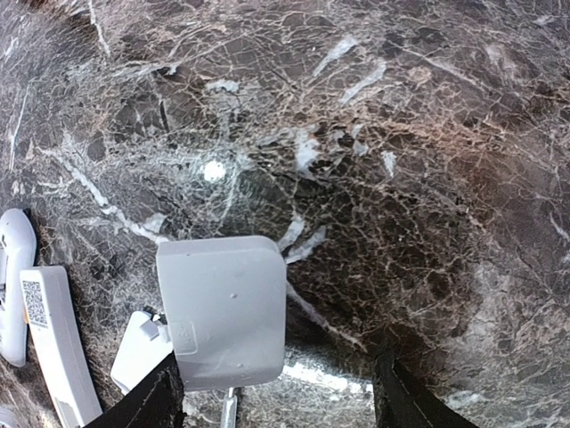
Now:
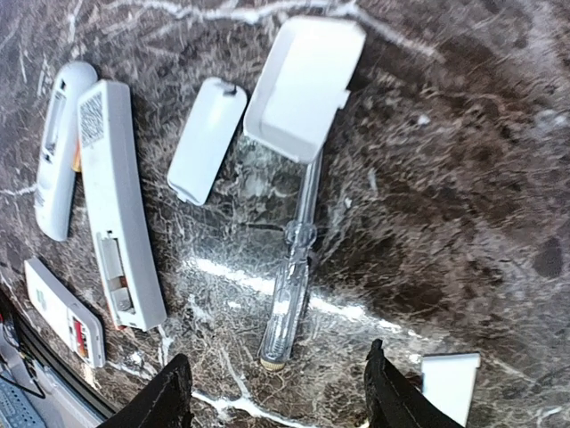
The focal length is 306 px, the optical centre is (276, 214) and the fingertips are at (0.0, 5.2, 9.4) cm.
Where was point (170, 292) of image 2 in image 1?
out of view
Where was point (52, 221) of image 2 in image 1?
[11, 353]
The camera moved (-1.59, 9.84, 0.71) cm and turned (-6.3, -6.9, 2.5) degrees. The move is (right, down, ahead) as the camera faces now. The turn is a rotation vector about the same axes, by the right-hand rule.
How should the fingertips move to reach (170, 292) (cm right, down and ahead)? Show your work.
Match in image 1: out of view, so can't triangulate
Estimated depth ≈ 17.0 cm
Right of the camera ≈ -6.3 cm
Down from the camera ≈ 4.6 cm
Offset = (right, down, depth) − fingertips = (-6.3, 4.6, 17.0) − (0.0, 5.2, 9.4) = (-6.3, -0.6, 7.6) cm
Would closing now pinch that exact spot? no
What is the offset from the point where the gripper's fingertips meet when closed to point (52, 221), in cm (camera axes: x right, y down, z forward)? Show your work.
Match in image 1: (11, 353)
Lens distortion: too large to triangulate
Estimated depth ≈ 19.7 cm
Right of the camera ≈ -17.7 cm
Down from the camera ≈ 0.6 cm
Offset = (right, down, depth) − fingertips = (-17.7, 0.6, 19.7) − (0.0, 5.2, 9.4) = (-17.7, -4.6, 10.3) cm
Would closing now pinch that exact spot? no
